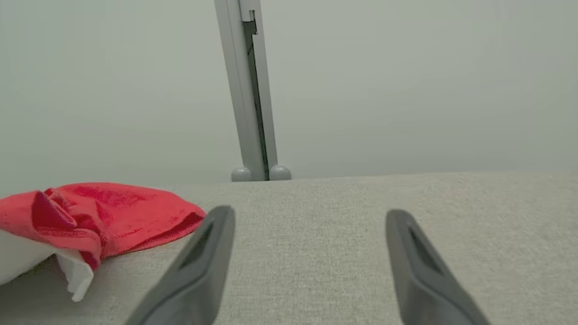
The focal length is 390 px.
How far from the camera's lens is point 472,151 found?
2.115ft

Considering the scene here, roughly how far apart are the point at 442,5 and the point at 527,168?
316 millimetres

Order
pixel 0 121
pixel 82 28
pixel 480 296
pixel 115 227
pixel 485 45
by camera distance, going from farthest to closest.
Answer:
pixel 0 121 > pixel 82 28 > pixel 485 45 > pixel 115 227 > pixel 480 296

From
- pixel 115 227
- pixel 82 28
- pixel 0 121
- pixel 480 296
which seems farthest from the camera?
pixel 0 121

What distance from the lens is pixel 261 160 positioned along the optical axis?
705 mm

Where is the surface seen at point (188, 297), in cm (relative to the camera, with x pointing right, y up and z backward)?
(-2.0, -2.7, -7.5)

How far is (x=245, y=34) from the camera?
2.039 ft

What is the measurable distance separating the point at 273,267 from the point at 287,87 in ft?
1.369

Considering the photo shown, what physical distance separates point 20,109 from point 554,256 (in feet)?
2.626

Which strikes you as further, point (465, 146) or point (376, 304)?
point (465, 146)

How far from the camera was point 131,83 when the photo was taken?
655mm

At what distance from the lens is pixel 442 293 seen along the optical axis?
75mm

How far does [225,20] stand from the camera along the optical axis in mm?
604

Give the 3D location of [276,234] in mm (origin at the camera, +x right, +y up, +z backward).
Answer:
(-11, -57, -304)

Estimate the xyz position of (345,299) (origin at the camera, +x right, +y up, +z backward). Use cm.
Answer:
(3.5, -8.6, -23.2)

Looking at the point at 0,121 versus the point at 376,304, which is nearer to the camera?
the point at 376,304

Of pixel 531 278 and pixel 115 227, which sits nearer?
pixel 531 278

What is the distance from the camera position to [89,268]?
25.1cm

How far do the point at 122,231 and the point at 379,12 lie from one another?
463 millimetres

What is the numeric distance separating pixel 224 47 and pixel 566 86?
0.537 m

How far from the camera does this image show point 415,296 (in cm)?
8.0

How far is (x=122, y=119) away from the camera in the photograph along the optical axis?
68.3 centimetres

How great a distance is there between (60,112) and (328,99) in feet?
1.503
